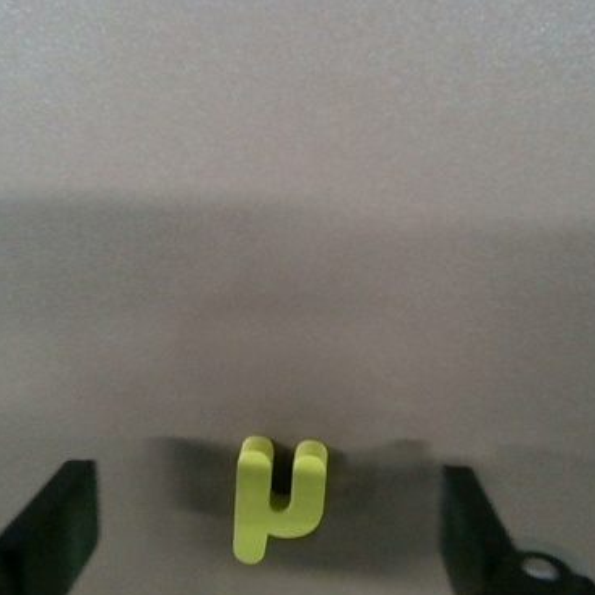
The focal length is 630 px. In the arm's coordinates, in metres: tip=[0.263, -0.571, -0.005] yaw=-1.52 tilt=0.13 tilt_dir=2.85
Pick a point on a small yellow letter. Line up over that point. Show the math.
Small yellow letter: at (265, 513)
Spot straight below the gripper: (269, 499)
Gap right in the image ≈ 0.000 m
Gap up in the image ≈ -0.002 m
Image right, in the arm's axes = (cos(yaw), sin(yaw)) = (cos(-1.52), sin(-1.52)) = (0.051, -0.999)
Image up, in the arm's axes = (-sin(yaw), cos(yaw)) = (0.999, 0.051)
Move = gap right × image right + gap up × image up = 0.000 × (0.051, -0.999) + (-0.002) × (0.999, 0.051) = (-0.002, 0.000) m
Target = tip + move = (0.263, -0.571) + (-0.002, 0.000) = (0.261, -0.571) m
Distance to move = √((-0.002)² + 0.000²) = 0.002 m
Lined up before the move (within 0.02 m)? 0.002 < 0.02, so yes
